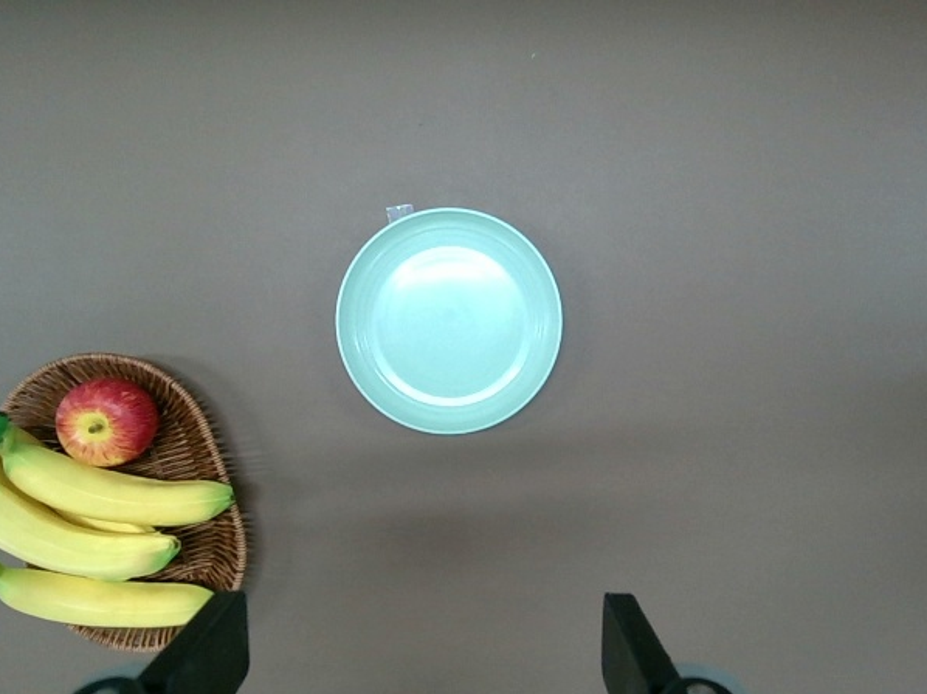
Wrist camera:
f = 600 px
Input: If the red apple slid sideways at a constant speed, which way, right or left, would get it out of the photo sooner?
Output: left
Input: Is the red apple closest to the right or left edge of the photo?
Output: left
